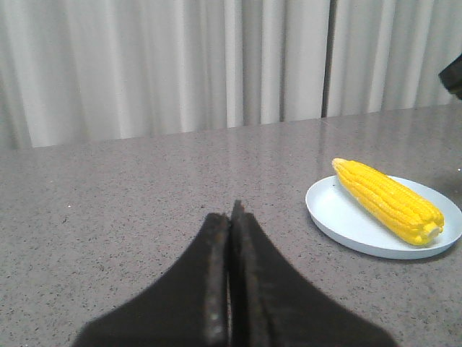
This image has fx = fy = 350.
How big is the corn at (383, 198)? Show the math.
Actual size ≈ 16.8 cm
Endpoints: (333, 165), (437, 234)
Apparent size = sqrt((437 - 333)^2 + (234 - 165)^2) = 125 px
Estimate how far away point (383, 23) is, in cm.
83.9
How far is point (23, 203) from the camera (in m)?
0.520
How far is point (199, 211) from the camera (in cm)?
48.5
